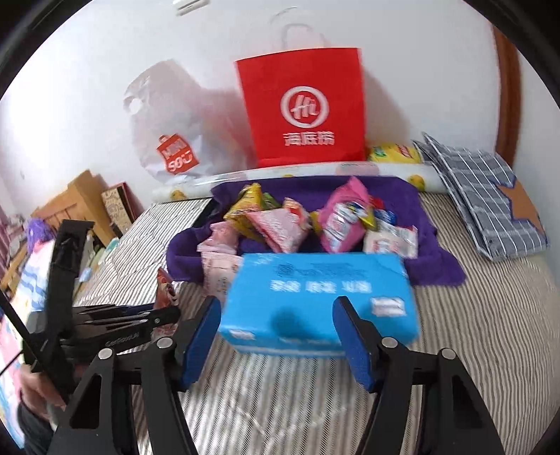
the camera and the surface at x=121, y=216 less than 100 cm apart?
Yes.
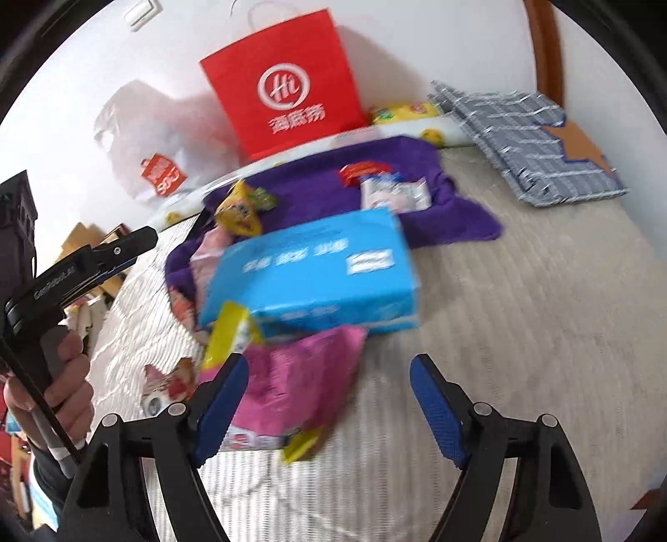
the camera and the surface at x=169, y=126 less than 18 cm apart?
No.
